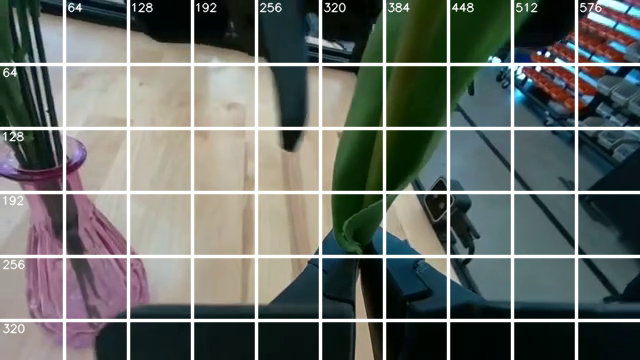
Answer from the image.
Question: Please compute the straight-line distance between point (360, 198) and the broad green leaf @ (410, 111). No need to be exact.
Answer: 3 cm

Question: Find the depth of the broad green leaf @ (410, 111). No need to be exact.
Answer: 7 cm

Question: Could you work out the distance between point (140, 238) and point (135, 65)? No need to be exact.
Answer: 35 cm

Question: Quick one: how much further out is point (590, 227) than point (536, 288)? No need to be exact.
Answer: 56 cm

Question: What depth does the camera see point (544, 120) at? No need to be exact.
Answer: 360 cm

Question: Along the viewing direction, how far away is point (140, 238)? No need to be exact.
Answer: 30 cm

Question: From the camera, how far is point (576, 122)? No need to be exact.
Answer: 334 cm

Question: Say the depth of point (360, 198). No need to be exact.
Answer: 8 cm

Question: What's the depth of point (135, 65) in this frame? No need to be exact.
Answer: 52 cm

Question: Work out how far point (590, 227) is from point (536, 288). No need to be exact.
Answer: 97 cm

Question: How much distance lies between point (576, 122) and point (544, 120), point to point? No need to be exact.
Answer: 31 cm

